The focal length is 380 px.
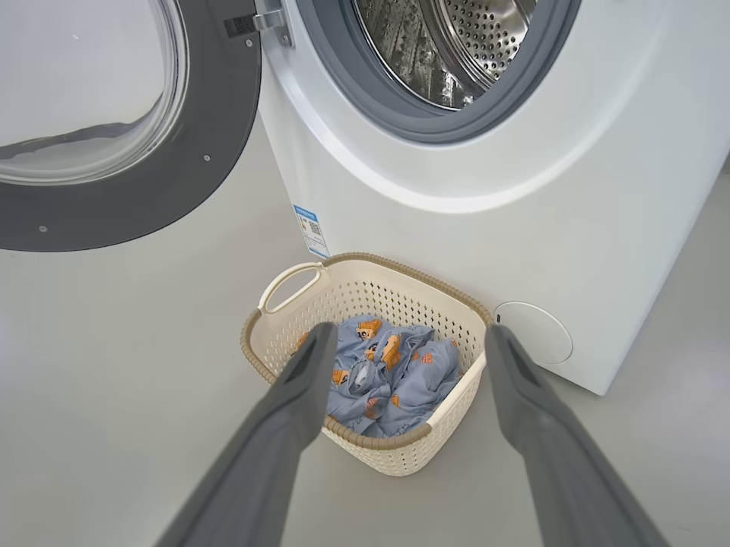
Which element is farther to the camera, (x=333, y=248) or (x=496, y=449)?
(x=333, y=248)

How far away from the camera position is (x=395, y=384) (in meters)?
0.469

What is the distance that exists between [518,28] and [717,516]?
0.680 metres

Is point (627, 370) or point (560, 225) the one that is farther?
point (627, 370)

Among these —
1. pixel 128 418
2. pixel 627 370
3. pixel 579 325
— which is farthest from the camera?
pixel 128 418

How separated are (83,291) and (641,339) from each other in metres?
1.049

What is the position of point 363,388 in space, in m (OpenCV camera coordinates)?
(-0.001, 0.136, 0.451)

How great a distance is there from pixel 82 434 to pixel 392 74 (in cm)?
66.4

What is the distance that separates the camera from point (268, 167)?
3.789 ft

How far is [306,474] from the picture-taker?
465 mm

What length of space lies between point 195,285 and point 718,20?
82.6 centimetres

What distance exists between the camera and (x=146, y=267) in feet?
2.847

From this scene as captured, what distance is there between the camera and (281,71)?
506 mm

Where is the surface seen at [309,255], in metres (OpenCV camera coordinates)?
(-0.115, -0.037, 0.795)

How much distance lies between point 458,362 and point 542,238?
0.667 feet

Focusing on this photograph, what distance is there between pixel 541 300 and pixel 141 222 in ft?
1.646

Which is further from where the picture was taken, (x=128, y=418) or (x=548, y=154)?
(x=128, y=418)

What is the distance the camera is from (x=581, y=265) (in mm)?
349

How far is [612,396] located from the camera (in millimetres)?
460

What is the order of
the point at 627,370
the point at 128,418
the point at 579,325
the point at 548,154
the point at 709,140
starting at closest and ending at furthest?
the point at 709,140, the point at 548,154, the point at 579,325, the point at 627,370, the point at 128,418

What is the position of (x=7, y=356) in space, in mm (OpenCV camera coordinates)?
(-655, 153, 724)

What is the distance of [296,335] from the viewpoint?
0.552m

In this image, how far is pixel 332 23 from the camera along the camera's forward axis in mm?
442
